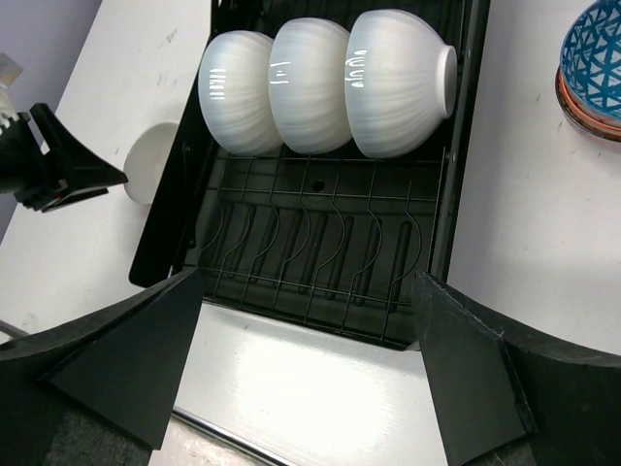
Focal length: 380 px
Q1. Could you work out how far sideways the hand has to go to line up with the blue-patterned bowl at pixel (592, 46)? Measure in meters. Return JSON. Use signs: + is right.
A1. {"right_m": 0.227}

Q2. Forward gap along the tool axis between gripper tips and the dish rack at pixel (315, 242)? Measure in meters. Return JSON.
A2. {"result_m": 0.164}

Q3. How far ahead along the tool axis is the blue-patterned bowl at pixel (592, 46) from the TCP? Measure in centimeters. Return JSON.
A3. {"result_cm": 23.4}

